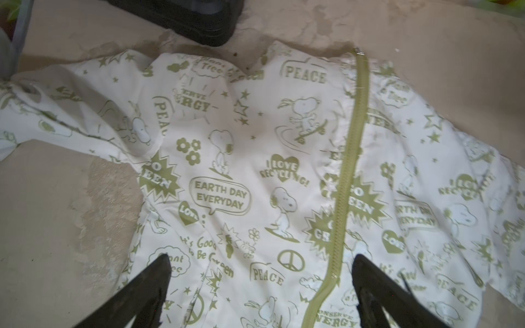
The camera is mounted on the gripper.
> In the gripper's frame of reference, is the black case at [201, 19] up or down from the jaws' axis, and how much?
5.1 inches up
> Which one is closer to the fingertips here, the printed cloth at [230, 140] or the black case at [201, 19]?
The printed cloth
